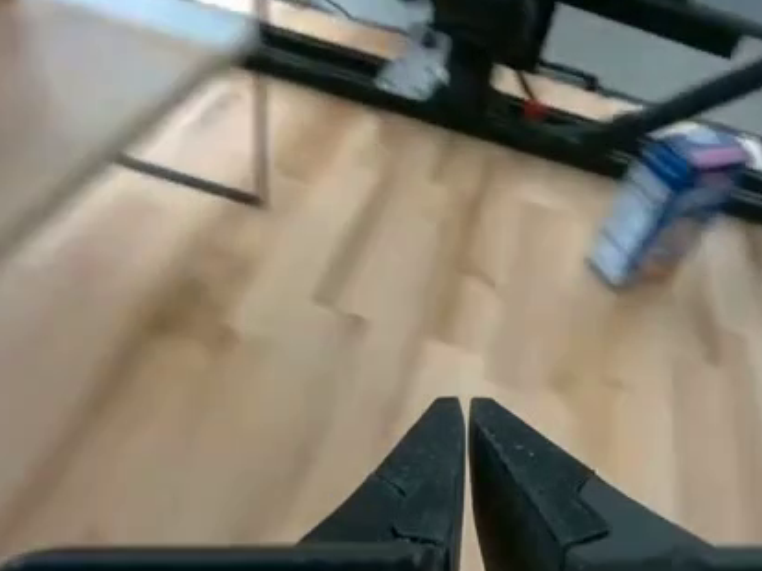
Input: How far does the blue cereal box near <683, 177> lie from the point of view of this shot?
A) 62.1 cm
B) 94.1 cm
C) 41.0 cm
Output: C
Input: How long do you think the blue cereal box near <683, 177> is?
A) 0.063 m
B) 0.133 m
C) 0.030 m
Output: B
